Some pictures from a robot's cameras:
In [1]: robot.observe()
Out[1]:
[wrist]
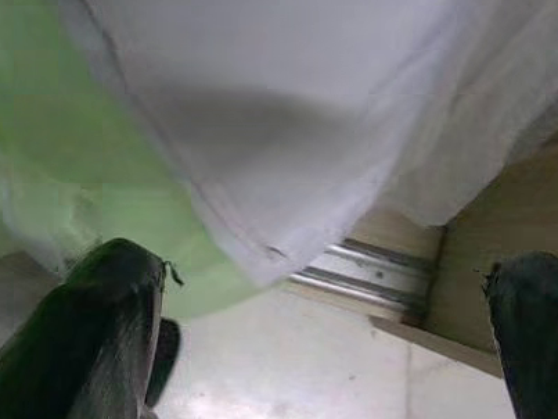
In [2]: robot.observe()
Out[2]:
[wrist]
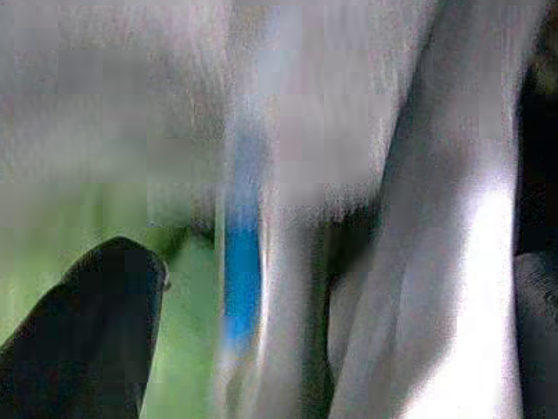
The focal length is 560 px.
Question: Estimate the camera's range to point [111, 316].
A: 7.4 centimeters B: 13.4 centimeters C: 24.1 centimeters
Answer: A

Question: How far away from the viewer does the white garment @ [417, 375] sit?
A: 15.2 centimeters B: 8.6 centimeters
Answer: B

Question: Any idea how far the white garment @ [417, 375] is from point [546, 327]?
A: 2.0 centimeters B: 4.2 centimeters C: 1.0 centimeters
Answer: A

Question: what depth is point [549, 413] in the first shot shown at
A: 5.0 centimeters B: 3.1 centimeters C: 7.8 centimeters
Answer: C

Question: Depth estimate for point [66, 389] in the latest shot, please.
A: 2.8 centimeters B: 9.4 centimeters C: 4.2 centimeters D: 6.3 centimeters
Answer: D

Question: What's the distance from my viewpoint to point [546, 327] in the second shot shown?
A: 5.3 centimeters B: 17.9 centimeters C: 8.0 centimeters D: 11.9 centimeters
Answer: C

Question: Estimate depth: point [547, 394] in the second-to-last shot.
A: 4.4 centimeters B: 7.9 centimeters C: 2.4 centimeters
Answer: B

